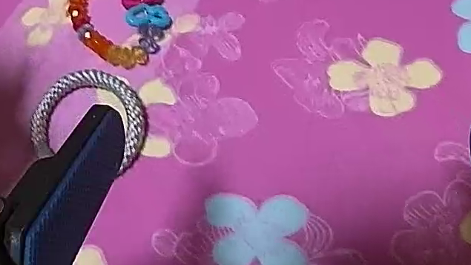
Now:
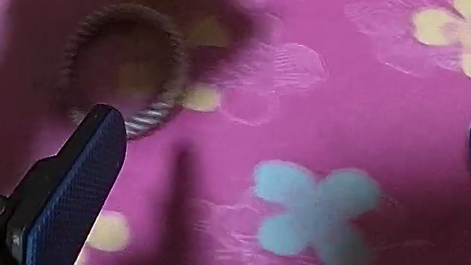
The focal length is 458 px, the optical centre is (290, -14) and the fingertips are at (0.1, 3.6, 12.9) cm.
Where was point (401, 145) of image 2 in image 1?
[324, 174]
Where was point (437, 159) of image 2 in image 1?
[356, 184]
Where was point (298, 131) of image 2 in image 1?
[238, 167]
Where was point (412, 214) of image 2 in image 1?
[338, 230]
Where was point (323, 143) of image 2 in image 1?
[259, 176]
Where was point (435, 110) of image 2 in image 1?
[350, 144]
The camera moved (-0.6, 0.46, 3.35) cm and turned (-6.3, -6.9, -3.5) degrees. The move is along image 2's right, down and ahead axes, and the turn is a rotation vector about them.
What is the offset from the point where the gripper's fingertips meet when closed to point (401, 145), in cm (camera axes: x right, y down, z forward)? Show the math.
In image 1: (324, 174)
Lens distortion: too large to triangulate
Estimated depth: about 13.3 cm
Right of the camera: about 3.4 cm
Down from the camera: about 4.9 cm
Offset = (right, down, depth) - fingertips = (3.4, 4.9, 13.3) - (0.1, 3.6, 12.9) = (3.3, 1.3, 0.4) cm
Between the fingers? maybe
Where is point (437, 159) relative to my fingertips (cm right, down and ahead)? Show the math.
In image 1: (356, 184)
Lens distortion: too large to triangulate
Estimated depth: about 12.8 cm
Right of the camera: about 4.5 cm
Down from the camera: about 5.3 cm
Offset = (right, down, depth) - fingertips = (4.5, 5.3, 12.8) - (0.1, 3.6, 12.9) = (4.4, 1.7, -0.1) cm
Between the fingers? maybe
